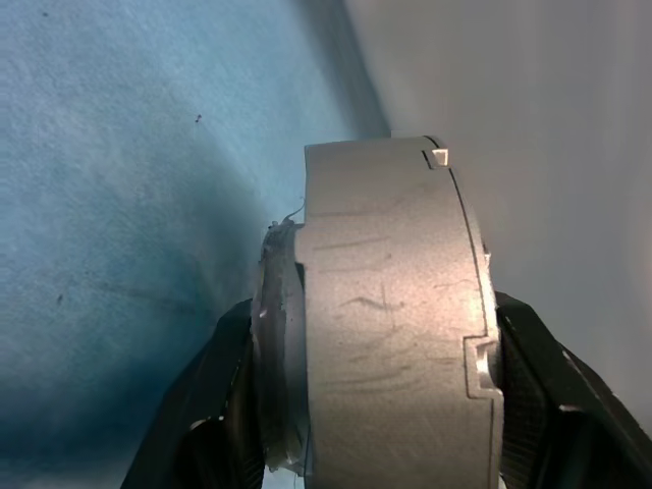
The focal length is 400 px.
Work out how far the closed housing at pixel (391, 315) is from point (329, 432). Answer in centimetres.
2.1
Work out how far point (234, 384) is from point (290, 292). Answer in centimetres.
1.9
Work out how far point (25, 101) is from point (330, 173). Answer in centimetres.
6.7
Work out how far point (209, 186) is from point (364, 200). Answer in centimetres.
7.9
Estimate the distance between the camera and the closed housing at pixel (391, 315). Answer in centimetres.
6.5
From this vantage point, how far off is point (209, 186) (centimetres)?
13.8
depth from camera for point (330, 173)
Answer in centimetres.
8.2
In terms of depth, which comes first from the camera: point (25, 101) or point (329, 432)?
point (329, 432)
